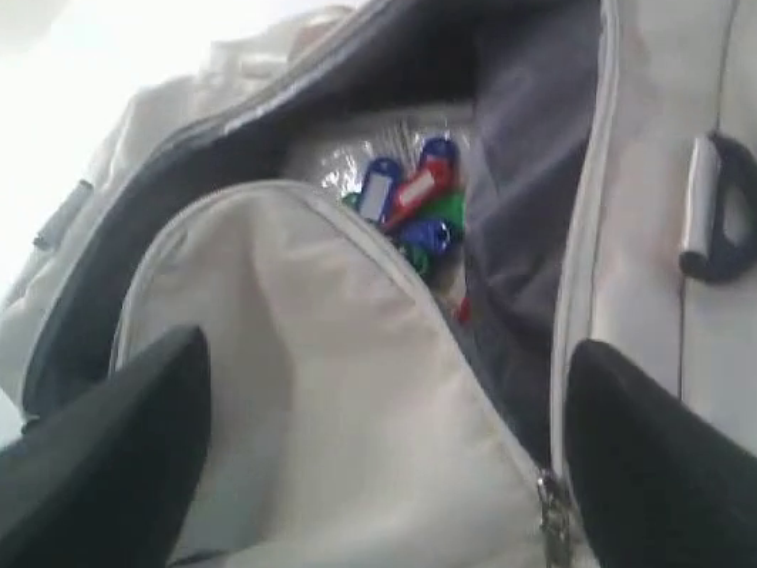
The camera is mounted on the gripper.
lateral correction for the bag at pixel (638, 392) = Right
